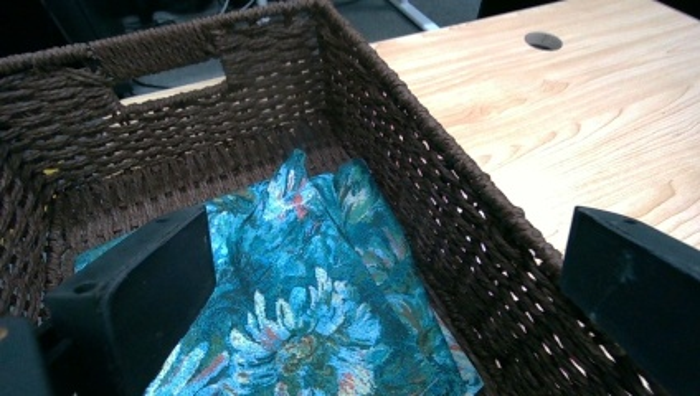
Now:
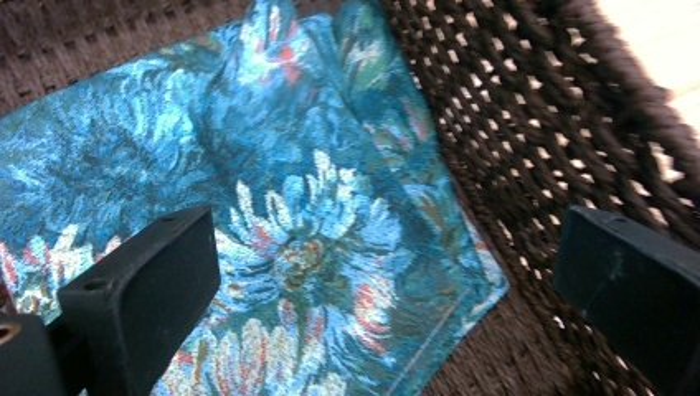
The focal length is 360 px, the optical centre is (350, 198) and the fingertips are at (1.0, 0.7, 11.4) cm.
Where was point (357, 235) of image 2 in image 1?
[344, 332]
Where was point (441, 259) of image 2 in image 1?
[415, 354]
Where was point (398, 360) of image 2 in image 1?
out of view
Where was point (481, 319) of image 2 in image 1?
out of view
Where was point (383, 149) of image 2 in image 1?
[370, 266]
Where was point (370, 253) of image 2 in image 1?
[354, 347]
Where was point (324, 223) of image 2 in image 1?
[319, 323]
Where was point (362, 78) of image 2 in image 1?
[353, 215]
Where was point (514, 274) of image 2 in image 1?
[491, 377]
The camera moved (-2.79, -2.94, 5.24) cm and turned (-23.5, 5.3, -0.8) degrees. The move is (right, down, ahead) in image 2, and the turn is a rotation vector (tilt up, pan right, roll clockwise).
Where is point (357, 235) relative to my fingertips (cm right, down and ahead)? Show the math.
In image 1: (344, 332)
Lens distortion: small
With the camera's turn undone = (344, 332) rotated by (23.5, -5.3, 0.8) degrees = (311, 179)
Disparity in y = 179 - 235 = -56 px
Pixels from centre = 179 - 198 = -19 px
Depth = (focal length × move down - pixels from centre × move ahead) / disparity = (360 × (-2.94) - (-19) × 5.24) / (-56) = (-1058.4 - (-99.56)) / (-56) = -958.84 / (-56) = 17.1 cm
Right of the camera = (x - centre x) × depth / focal length = (357 - 350) × 17.1 / 360 = 0.3 cm
Down from the camera = (y - centre y) × depth / focal length = (235 - 198) × 17.1 / 360 = 1.8 cm
Offset = (right, down, depth) - fingertips = (0.3, 1.8, 17.1) - (1.0, 0.7, 11.4) = (-0.7, 1.1, 5.7) cm
Between the fingers? no
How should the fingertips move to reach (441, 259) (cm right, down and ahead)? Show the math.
In image 1: (415, 354)
Lens distortion: small
With the camera's turn undone = (415, 354) rotated by (23.5, -5.3, 0.8) degrees = (376, 197)
Disparity in x = 376 - 441 = -65 px
Pixels from centre = 376 - 350 = 26 px
Depth = (focal length × move right - pixels from centre × move ahead) / disparity = (360 × (-2.79) - 26 × 5.24) / (-65) = (-1004.4 - 136.24) / (-65) = -1140.64 / (-65) = 17.5 cm
Right of the camera = (x - centre x) × depth / focal length = (441 - 350) × 17.5 / 360 = 4.4 cm
Down from the camera = (y - centre y) × depth / focal length = (259 - 198) × 17.5 / 360 = 3.0 cm
Offset = (right, down, depth) - fingertips = (4.4, 3.0, 17.5) - (1.0, 0.7, 11.4) = (3.4, 2.3, 6.1) cm
Between the fingers? no
